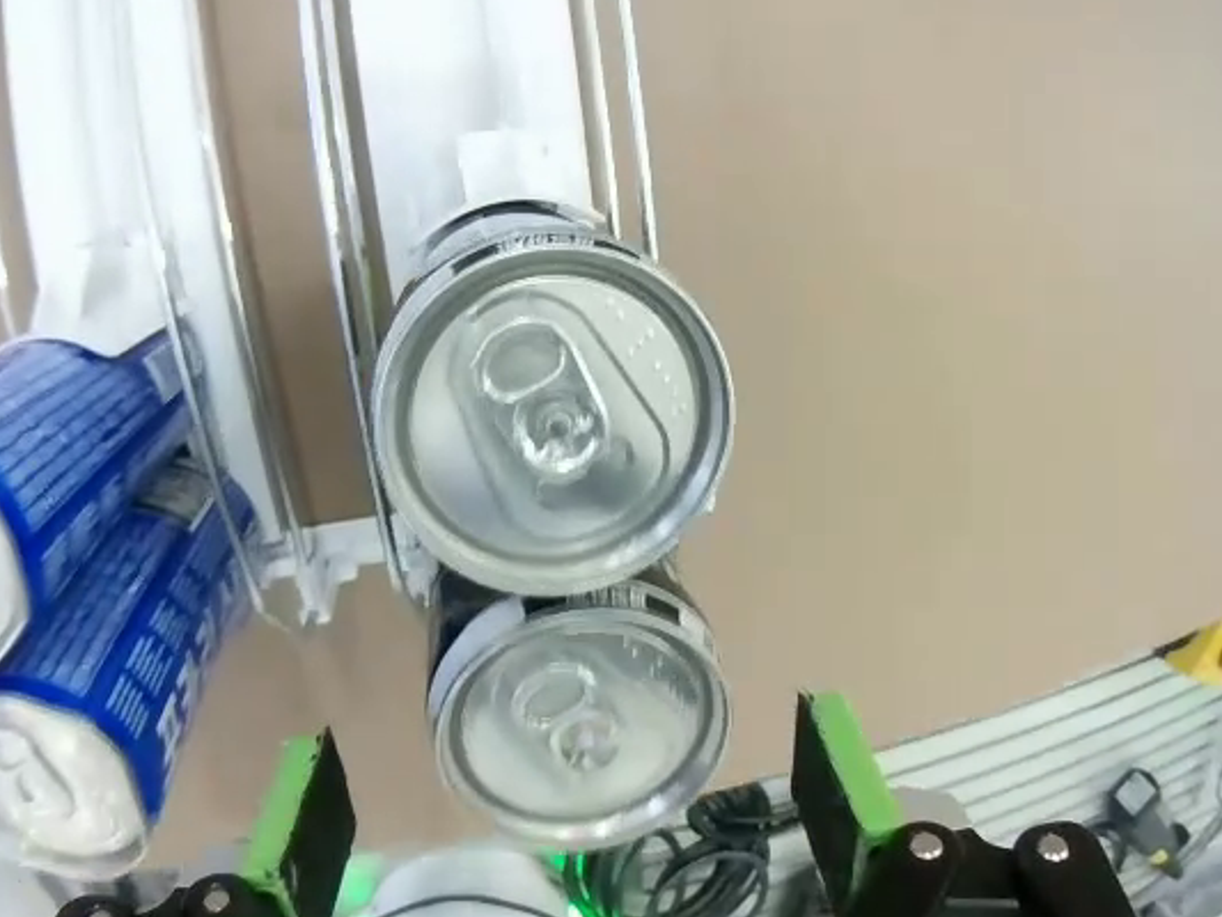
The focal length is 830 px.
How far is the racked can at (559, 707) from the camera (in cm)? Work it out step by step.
Real size ≈ 5.3 cm
Edge pixels: (429, 712), (727, 702)
Size in pixels = √((727 - 429)² + (712 - 702)²) = 298 px
Depth = focal length × real size / size in pixels = 830 × 5.3 / 298 = 14.8 cm
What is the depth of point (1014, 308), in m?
0.276
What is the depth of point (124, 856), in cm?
15.2
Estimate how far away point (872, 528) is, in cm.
30.3
